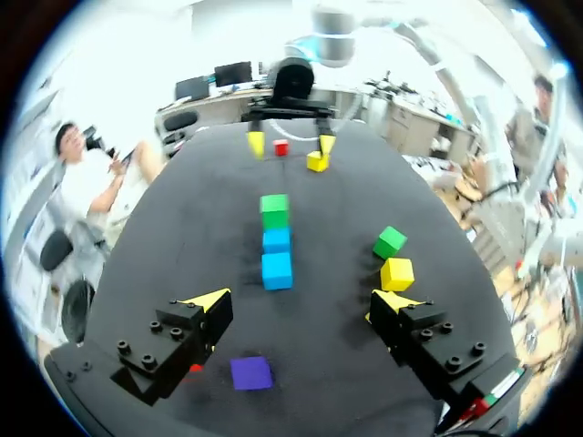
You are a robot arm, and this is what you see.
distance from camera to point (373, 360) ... 6.0 inches
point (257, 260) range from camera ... 9.5 inches
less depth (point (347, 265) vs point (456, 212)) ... point (347, 265)
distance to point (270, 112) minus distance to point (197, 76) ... -68.2 inches
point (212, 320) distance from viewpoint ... 3.0 inches
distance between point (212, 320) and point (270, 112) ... 11.8 inches
